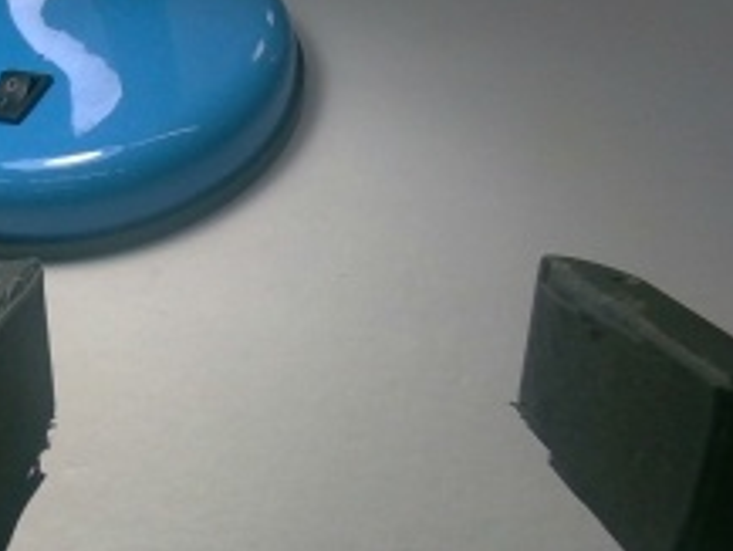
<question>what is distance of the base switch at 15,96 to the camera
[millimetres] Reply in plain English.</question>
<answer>The camera is separated from the base switch at 15,96 by 194 mm.</answer>
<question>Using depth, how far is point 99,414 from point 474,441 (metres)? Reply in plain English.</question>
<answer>Going straight from point 99,414 to point 474,441 covers 0.085 m.</answer>
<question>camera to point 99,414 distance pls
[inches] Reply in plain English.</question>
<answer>Point 99,414 has a depth from the camera of 6.4 in.</answer>
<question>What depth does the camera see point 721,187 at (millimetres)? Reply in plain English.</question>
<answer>The distance from the camera to point 721,187 is 222 mm.</answer>
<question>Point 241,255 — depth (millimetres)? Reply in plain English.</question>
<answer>The distance from the camera to point 241,255 is 196 mm.</answer>
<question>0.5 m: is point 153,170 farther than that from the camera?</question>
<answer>nope</answer>
